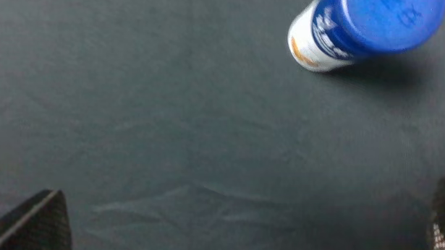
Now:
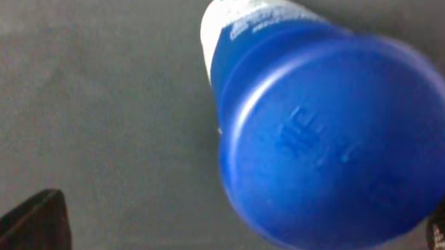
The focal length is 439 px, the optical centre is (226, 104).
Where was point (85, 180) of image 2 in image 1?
[186, 129]
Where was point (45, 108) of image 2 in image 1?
[173, 70]
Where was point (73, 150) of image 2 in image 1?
[183, 104]
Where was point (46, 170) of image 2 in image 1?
[162, 116]
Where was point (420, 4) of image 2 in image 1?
[440, 39]
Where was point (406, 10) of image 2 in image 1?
[431, 42]
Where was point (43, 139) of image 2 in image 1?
[166, 93]
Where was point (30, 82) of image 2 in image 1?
[168, 51]
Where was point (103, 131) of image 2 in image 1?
[207, 94]
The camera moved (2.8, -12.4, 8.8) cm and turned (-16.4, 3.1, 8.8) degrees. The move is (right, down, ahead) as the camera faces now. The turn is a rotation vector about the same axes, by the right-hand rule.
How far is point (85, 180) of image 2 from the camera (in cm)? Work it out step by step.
Match in image 1: (186, 129)
Lens distortion: small
Corrected for the turn = (186, 129) rotated by (16.4, -3.1, -8.8) degrees = (155, 10)
Shift in y = 10 - 180 = -170 px
Pixels from centre = 10 - 104 = -94 px
Depth = (focal length × move down - pixels from centre × move ahead) / shift = (439 × (-12.4) - (-94) × 8.8) / (-170) = (-5443.6 - (-827.2)) / (-170) = -4616.4 / (-170) = 27.2 cm
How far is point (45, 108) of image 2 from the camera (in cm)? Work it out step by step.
Match in image 1: (173, 70)
Lens distortion: small
Corrected for the turn = (173, 70) rotated by (16.4, -3.1, -8.8) degrees = (129, -52)
Shift in y = -52 - 108 = -160 px
Pixels from centre = -52 - 104 = -156 px
Depth = (focal length × move down - pixels from centre × move ahead) / shift = (439 × (-12.4) - (-156) × 8.8) / (-160) = (-5443.6 - (-1372.8)) / (-160) = -4070.8 / (-160) = 25.4 cm
